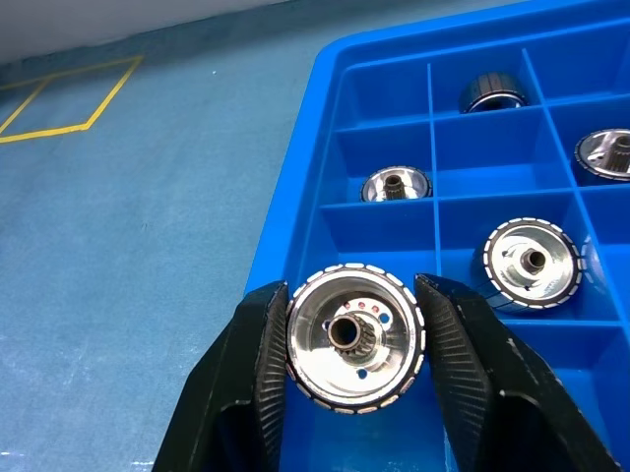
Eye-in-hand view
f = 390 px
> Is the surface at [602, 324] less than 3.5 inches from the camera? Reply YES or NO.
NO
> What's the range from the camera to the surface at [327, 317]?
approx. 4.1 inches
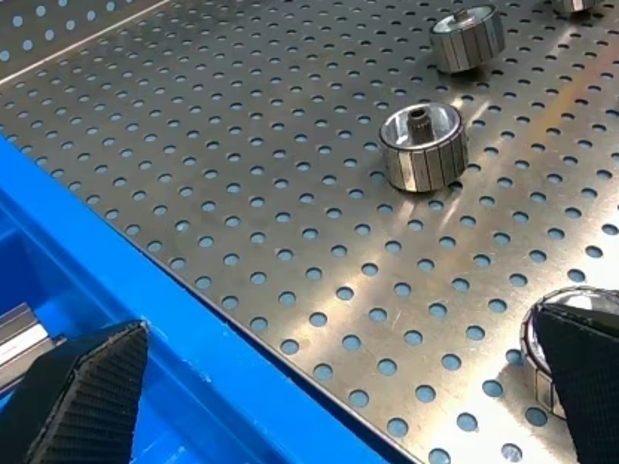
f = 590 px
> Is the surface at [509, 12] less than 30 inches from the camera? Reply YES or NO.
YES
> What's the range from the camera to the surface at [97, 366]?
approx. 3.2 inches
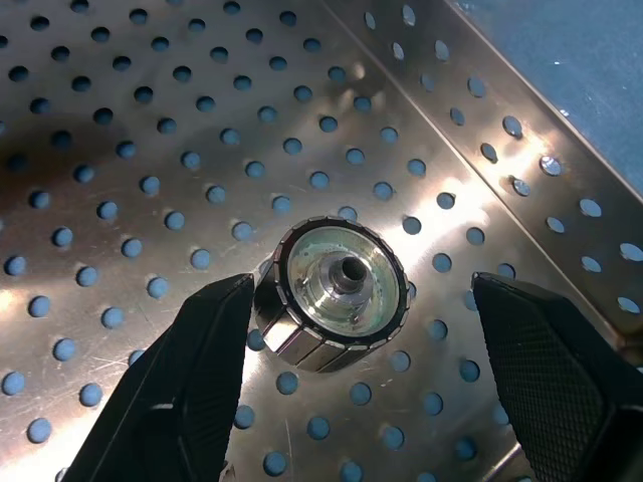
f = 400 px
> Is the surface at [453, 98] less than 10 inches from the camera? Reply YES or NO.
YES
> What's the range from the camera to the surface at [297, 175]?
approx. 6.1 inches
